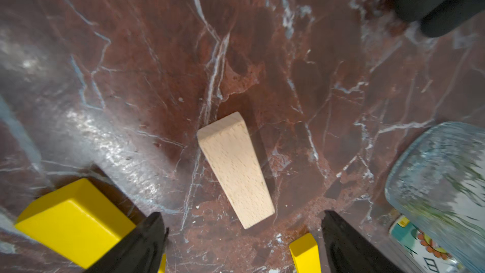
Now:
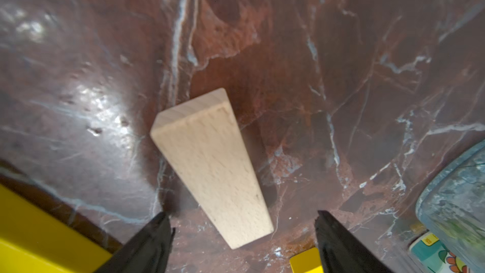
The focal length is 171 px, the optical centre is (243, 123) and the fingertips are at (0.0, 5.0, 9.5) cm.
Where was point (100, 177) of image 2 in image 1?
[155, 177]
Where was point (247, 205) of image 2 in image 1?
[256, 190]
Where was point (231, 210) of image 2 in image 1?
[245, 194]
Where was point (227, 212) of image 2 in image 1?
[242, 196]
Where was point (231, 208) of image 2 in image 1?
[244, 193]
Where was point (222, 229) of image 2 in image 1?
[238, 211]
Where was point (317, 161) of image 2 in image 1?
[302, 158]
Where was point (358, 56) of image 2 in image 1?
[320, 85]
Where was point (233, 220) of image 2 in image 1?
[246, 203]
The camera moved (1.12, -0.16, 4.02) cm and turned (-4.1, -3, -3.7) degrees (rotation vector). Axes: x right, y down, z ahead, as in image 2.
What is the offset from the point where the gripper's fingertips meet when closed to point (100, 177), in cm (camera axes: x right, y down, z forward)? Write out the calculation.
In image 1: (155, 177)
Lens distortion: small
With the camera's turn undone = (155, 177) rotated by (4.1, 3, 3.7) degrees = (165, 157)
Parallax in x = 165 - 100 = 65 px
Pixels from centre = 165 - 243 = -78 px
Depth = (focal length * move right - pixels from centre * move ahead) / parallax = (171 * 1.12 - (-78) * 4.02) / 65 = (191.52 - (-313.56)) / 65 = 505.08 / 65 = 7.8 cm
Right of the camera ≈ -6.5 cm
Down from the camera ≈ 2.3 cm
Offset = (right, down, depth) - fingertips = (-6.5, 2.3, 7.8) - (0.0, 5.0, 9.5) = (-6.5, -2.7, -1.7) cm
Between the fingers? no
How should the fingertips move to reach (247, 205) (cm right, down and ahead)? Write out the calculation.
In image 1: (256, 190)
Lens distortion: small
With the camera's turn undone = (256, 190) rotated by (4.1, 3, 3.7) degrees = (261, 177)
Parallax in y = 177 - 205 = -28 px
Pixels from centre = 177 - 123 = 54 px
Depth = (focal length * move down - pixels from centre * move ahead) / parallax = (171 * (-0.16) - 54 * 4.02) / (-28) = (-27.36 - 217.08) / (-28) = -244.44 / (-28) = 8.7 cm
Right of the camera ≈ 0.2 cm
Down from the camera ≈ 3.9 cm
Offset = (right, down, depth) - fingertips = (0.2, 3.9, 8.7) - (0.0, 5.0, 9.5) = (0.2, -1.1, -0.8) cm
Between the fingers? maybe
